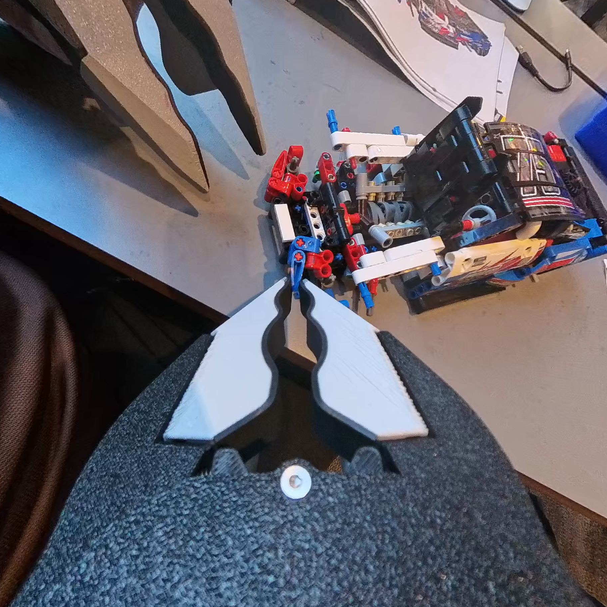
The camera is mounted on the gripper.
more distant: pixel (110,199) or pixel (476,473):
pixel (110,199)
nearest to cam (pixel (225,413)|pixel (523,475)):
pixel (225,413)
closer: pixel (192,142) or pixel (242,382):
pixel (242,382)
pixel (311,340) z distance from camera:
112 millimeters
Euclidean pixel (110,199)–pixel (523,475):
341 millimeters
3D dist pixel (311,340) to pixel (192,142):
113 millimeters
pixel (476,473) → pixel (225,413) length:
58 millimeters
